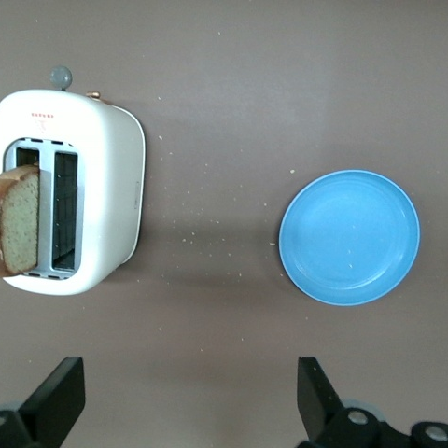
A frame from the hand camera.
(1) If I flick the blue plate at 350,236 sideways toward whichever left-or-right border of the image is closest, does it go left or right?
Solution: right
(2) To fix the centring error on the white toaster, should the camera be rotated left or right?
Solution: left
